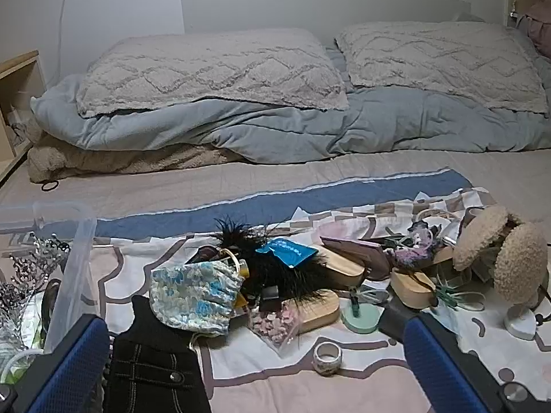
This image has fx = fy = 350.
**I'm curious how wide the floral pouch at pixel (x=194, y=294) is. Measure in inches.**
4.7 inches.

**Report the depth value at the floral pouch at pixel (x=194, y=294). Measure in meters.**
0.454 meters.

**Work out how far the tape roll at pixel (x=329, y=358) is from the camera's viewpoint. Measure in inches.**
16.7 inches.

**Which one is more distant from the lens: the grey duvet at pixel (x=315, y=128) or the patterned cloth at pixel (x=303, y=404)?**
The grey duvet.

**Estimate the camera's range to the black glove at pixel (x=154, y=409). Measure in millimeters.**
343 millimeters.

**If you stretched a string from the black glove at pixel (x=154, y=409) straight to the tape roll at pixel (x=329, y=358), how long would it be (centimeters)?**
22.6 centimeters.

